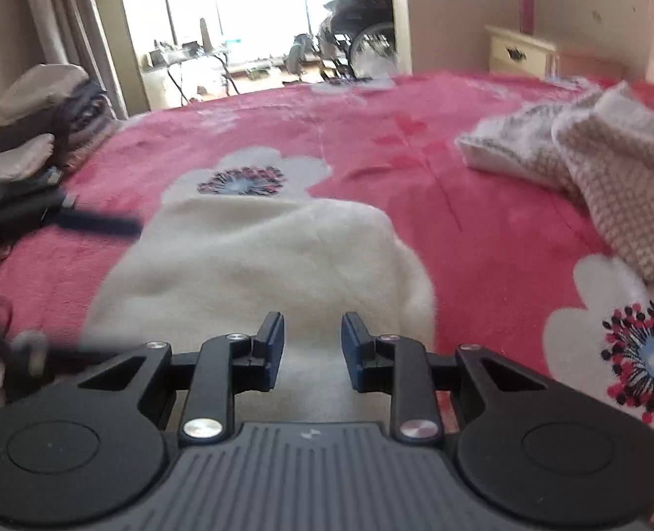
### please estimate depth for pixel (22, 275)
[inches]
14.5

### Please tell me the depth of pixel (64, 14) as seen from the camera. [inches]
42.2

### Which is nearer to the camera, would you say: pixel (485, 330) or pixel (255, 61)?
pixel (485, 330)

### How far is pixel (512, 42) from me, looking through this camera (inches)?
44.4

